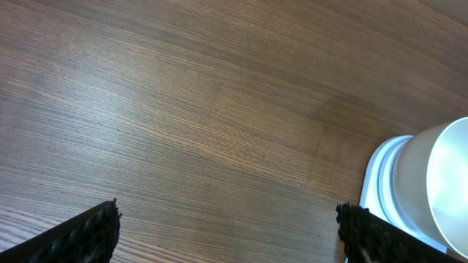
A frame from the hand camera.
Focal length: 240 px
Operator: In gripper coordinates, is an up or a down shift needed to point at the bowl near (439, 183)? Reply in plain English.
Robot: In the gripper's frame, pointing straight at the bowl near (439, 183) requires the gripper to move down.
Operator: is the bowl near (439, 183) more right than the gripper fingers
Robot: Yes.
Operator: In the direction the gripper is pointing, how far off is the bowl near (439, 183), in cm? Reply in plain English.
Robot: For the fingertips to be even with the bowl near (439, 183), the arm must advance 20.5 cm.
